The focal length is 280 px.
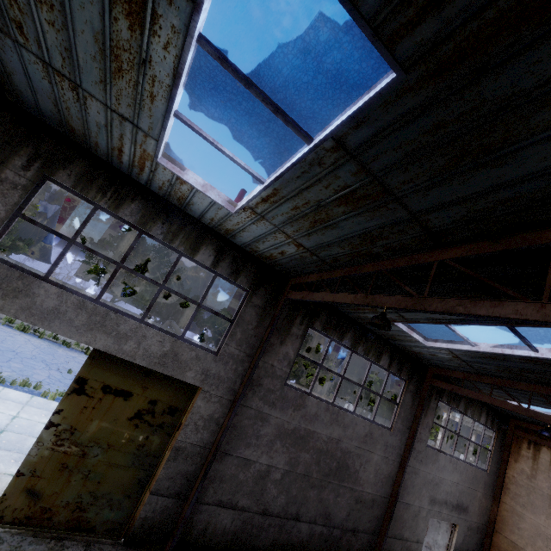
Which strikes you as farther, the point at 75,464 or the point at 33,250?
the point at 33,250

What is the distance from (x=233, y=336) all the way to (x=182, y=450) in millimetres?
3202

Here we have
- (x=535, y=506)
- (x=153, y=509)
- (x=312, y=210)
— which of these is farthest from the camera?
(x=535, y=506)

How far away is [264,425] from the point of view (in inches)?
330

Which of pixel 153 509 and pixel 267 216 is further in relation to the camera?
pixel 153 509

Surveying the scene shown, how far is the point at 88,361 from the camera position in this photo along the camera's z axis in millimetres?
6551

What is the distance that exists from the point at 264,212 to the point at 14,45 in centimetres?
482

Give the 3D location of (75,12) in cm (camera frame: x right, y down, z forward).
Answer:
(-253, -333, 349)

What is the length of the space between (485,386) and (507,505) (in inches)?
305

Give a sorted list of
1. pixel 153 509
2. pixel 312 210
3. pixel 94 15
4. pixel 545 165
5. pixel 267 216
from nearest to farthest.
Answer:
1. pixel 545 165
2. pixel 94 15
3. pixel 312 210
4. pixel 267 216
5. pixel 153 509

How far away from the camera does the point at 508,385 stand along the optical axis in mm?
9594

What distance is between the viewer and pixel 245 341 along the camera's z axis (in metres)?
8.17

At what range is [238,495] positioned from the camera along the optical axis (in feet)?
26.1

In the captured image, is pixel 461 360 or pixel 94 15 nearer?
pixel 94 15

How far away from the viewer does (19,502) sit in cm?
592

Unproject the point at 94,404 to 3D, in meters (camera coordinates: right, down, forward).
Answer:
(-4.33, 3.08, 6.58)

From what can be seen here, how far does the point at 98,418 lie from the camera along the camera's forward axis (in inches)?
261

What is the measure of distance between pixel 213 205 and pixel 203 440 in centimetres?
627

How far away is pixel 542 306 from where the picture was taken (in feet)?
10.8

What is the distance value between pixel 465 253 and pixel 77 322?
7.93 metres

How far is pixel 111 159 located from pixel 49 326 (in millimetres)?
4035

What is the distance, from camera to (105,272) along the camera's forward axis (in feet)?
77.0

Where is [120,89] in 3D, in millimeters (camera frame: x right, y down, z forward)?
(-2472, -2952, 4383)
